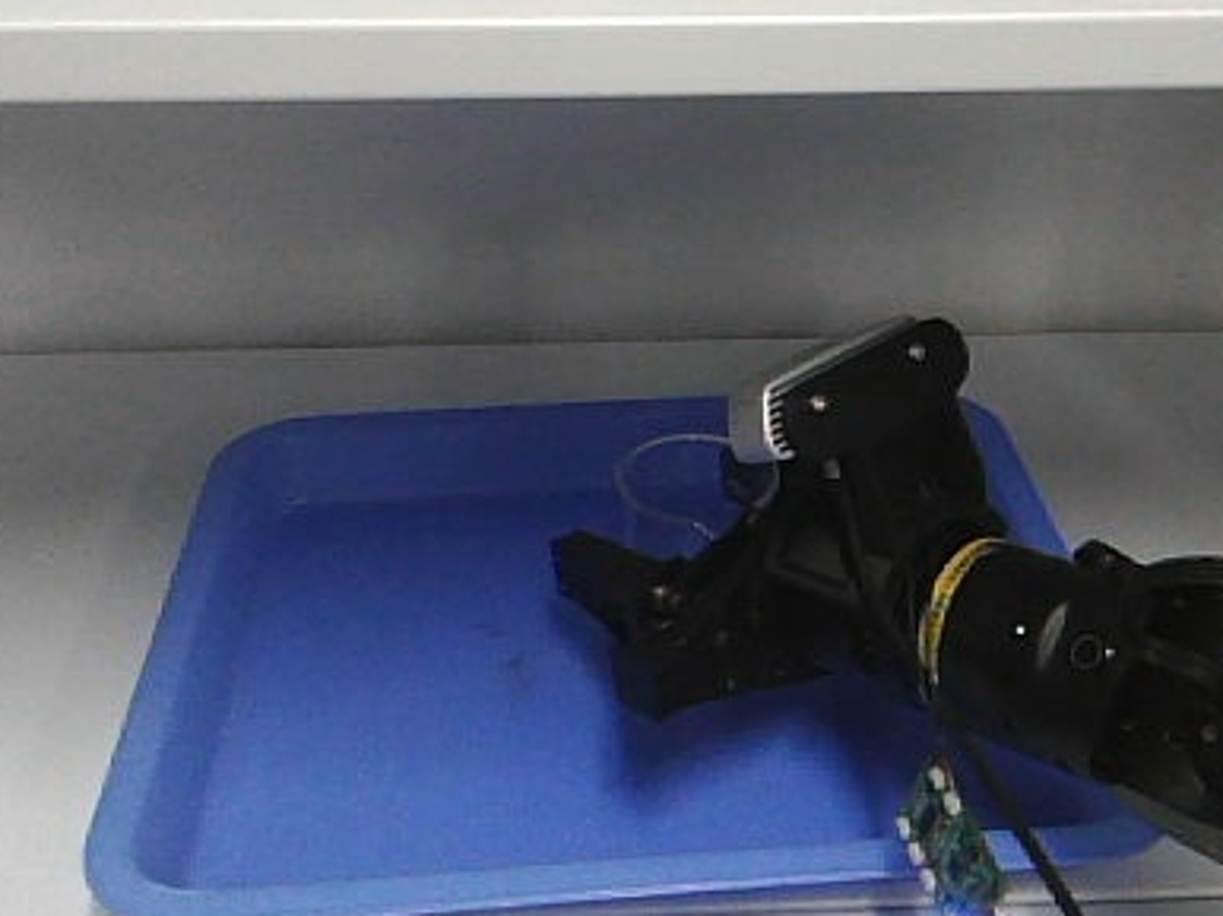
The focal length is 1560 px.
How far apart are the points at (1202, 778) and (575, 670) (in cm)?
25.2
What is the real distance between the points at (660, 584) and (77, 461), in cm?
34.2
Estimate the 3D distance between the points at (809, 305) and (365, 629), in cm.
30.9
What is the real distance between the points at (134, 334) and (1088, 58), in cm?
57.8
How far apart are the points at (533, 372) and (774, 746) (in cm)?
28.3
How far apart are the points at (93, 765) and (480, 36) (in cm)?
32.2
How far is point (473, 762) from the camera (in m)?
0.528
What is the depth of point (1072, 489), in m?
0.680
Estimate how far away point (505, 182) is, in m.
0.770
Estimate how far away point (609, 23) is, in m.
0.362
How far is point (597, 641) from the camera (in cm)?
58.2
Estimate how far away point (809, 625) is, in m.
0.492
